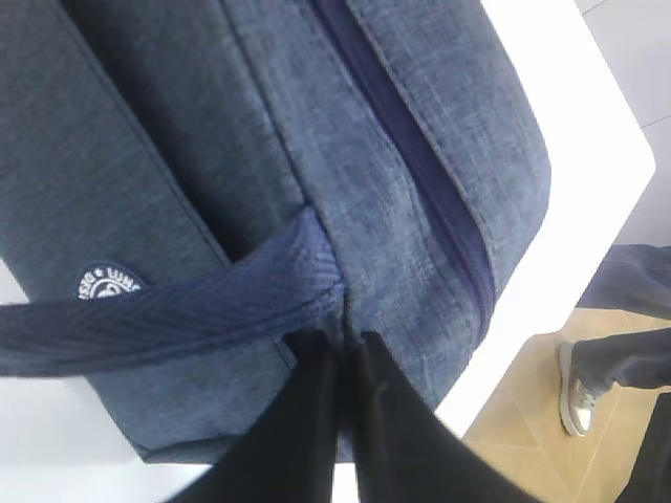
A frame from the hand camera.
What's the range from the camera to pixel (x=272, y=425)? -> 0.079 m
What's the camera's distance to pixel (x=581, y=182)? -> 0.559 m
what depth is pixel (x=393, y=383) at -> 0.092 m
How far from pixel (x=29, y=468) is pixel (x=581, y=182)? -> 0.544 m
Report the depth value at pixel (x=327, y=447). -> 0.073 m
In this picture, how far from the camera is pixel (x=310, y=419)? -> 0.082 m
How far is pixel (x=327, y=447) located from pixel (x=393, y=383)? -> 0.022 m
Please give distance of pixel (x=272, y=425) from pixel (x=458, y=411). -> 0.314 m
